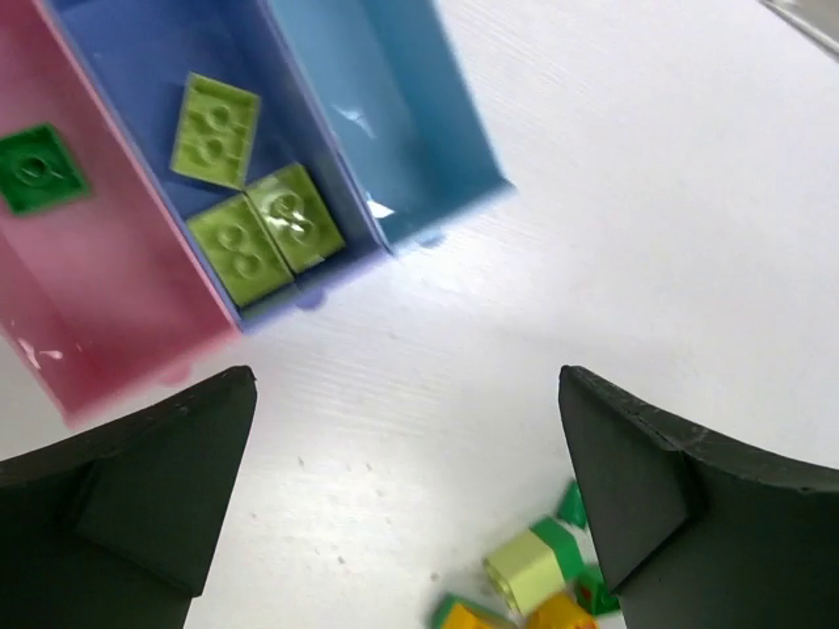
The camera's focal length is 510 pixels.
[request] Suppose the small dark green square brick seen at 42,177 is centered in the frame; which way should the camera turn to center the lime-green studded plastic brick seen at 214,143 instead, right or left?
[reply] Right
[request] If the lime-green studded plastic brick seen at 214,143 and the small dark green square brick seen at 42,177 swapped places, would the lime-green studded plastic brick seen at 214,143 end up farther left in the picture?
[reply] Yes
